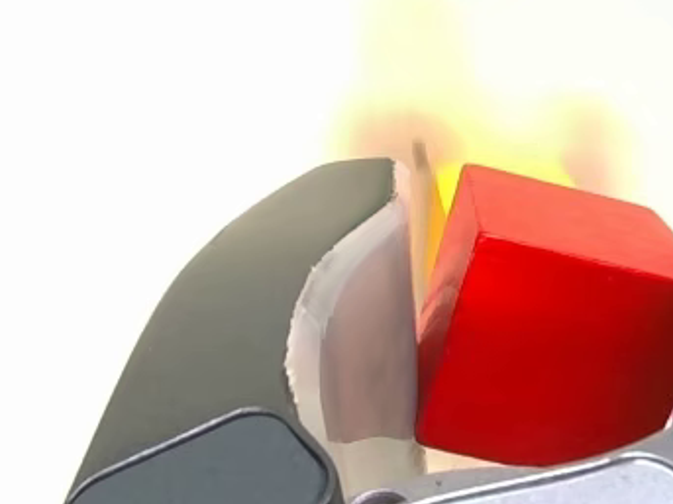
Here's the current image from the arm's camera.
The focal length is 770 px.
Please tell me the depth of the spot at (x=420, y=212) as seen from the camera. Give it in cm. 24.3 cm
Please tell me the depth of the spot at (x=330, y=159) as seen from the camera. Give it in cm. 23.8 cm
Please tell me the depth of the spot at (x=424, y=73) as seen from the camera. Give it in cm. 22.6 cm
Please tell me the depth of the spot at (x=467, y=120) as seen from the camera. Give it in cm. 23.1 cm
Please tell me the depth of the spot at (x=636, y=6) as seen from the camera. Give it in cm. 21.6 cm
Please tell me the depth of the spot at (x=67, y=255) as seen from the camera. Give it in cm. 25.3 cm
